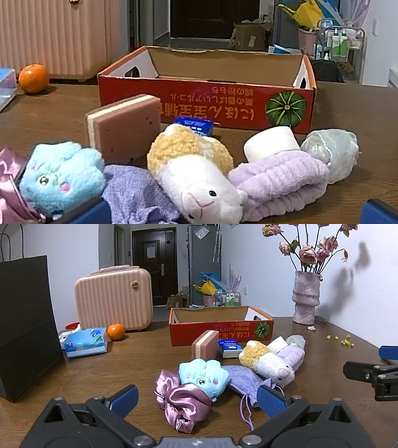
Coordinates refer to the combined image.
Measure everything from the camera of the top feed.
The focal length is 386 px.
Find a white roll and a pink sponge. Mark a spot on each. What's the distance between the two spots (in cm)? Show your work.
White roll: pixel (271, 144), depth ≈ 40.9 cm
Pink sponge: pixel (123, 128), depth ≈ 43.8 cm
Gap in the image plane ≈ 17.1 cm
Depth gap = 43.8 - 40.9 = 2.9 cm
Total distance = √(gap in the image plane² + depth gap²) = √(17.1² + 2.9²) = 17.3 cm
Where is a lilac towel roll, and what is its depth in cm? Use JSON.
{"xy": [281, 185], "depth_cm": 35.5}
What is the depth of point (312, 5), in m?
2.76
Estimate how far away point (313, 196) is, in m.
0.38
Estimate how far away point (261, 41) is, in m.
4.48
